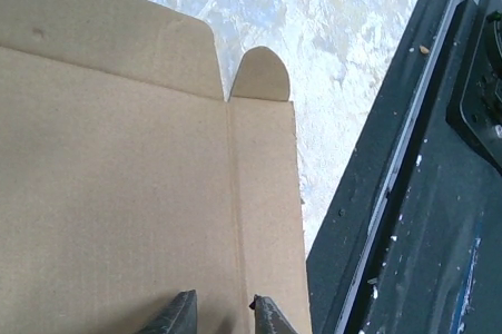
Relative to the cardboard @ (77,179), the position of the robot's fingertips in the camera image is lower.
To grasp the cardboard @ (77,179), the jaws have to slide left.
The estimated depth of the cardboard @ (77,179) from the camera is 14 cm.
